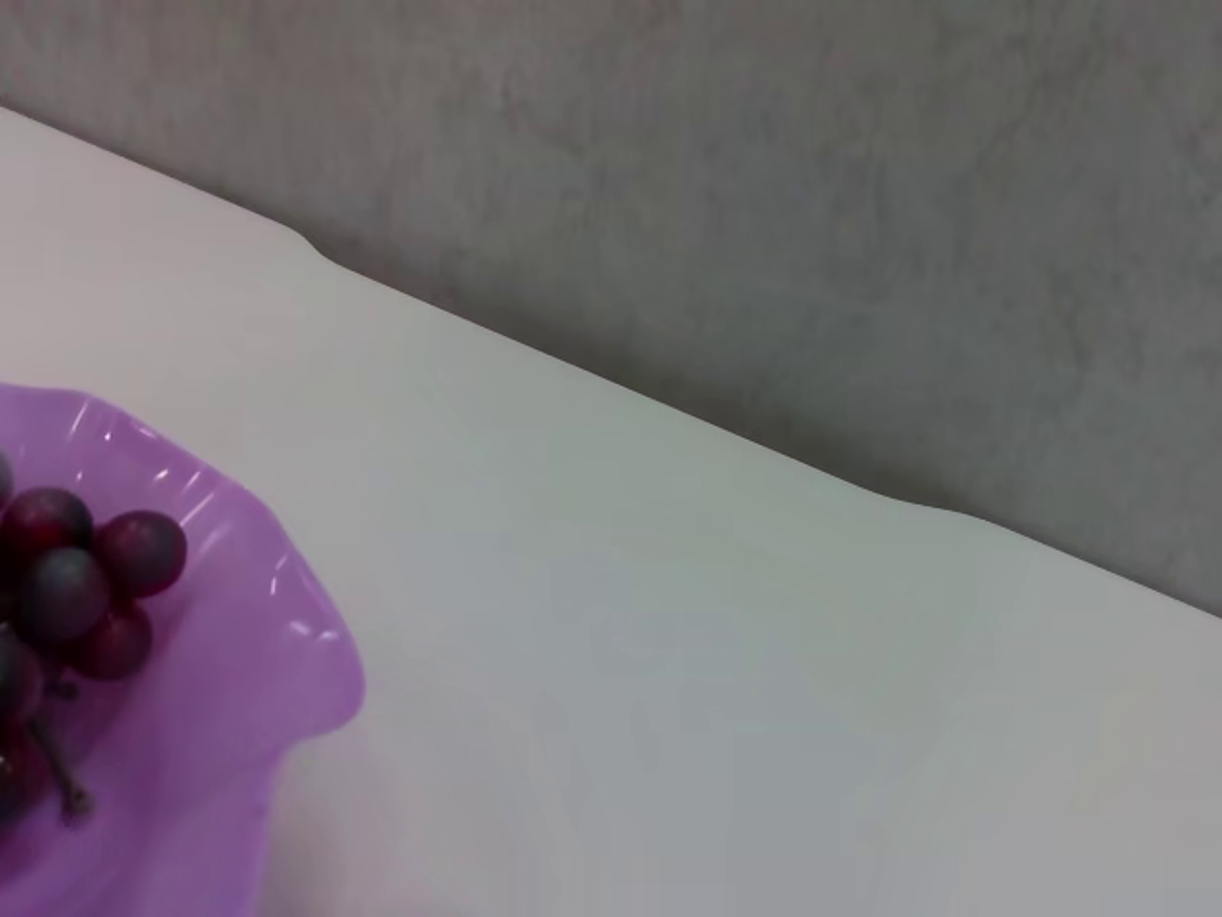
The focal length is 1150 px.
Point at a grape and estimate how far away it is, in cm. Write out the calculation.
Pixel: (142, 545)
Opposite edges: (121, 516), (167, 586)
Size in the image = √((167 - 121)² + (586 - 516)²) = 84 px
Physical size ≈ 1.8 cm
Distance from the camera = focal length × physical size / size in the image = 1150 × 1.8 / 84 = 24.6 cm
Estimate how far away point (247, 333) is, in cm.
50.3
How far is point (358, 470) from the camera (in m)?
0.416
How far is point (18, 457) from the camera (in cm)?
26.9
